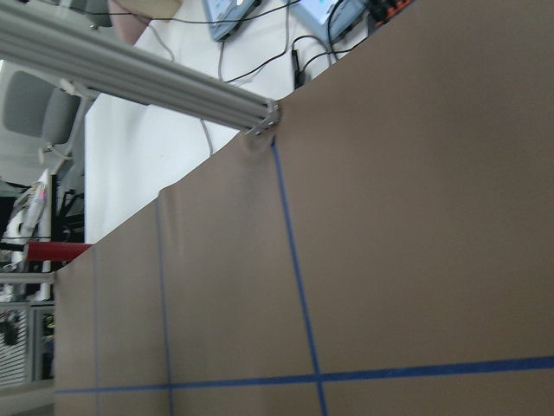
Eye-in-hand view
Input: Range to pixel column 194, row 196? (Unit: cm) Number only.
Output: 84.1
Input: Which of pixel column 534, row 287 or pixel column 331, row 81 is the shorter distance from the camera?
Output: pixel column 534, row 287
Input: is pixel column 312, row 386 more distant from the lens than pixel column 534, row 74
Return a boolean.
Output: true
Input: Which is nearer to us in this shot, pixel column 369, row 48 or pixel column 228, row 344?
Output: pixel column 369, row 48
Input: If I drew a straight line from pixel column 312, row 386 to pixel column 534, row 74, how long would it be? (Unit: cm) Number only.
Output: 44.5
